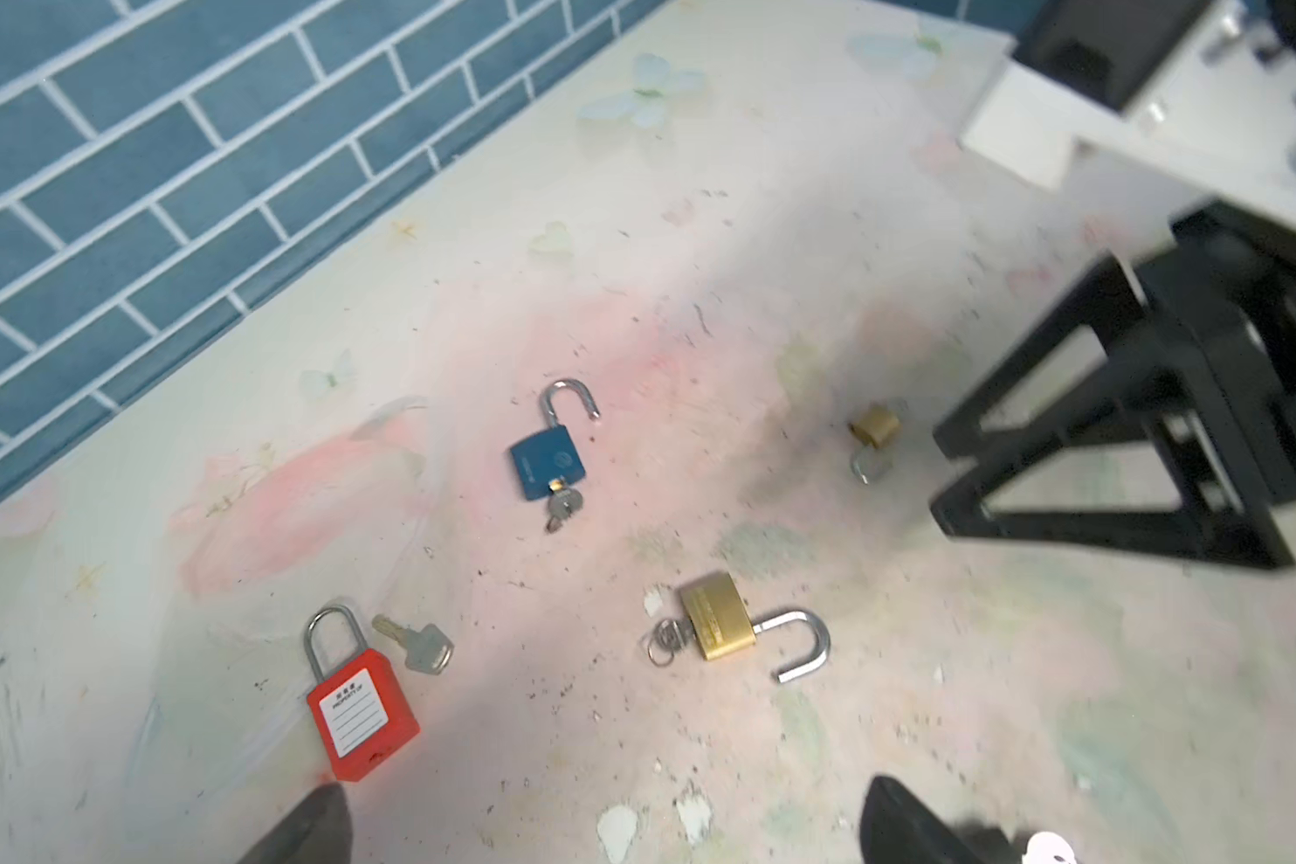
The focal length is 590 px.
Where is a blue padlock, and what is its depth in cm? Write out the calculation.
Pixel: (545, 455)
Edge pixels: (513, 445), (580, 459)
Apparent span = sqrt((580 - 513)**2 + (459 - 445)**2) = 68 px
Actual span ~ 4.2 cm
Depth = focal length * actual span / apparent span = 590 * 4.2 / 68 = 36.4 cm
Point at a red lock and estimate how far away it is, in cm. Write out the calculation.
Pixel: (364, 717)
Edge pixels: (310, 707), (392, 671)
Apparent span = sqrt((392 - 310)**2 + (707 - 671)**2) = 90 px
Actual span ~ 4.4 cm
Depth = focal length * actual span / apparent span = 590 * 4.4 / 90 = 28.8 cm
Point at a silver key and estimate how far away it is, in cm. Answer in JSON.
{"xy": [428, 648], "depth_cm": 32.3}
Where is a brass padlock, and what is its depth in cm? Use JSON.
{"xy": [720, 626], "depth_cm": 29.3}
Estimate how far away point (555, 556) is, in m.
0.337
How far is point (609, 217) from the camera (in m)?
0.467
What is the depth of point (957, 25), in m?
0.512
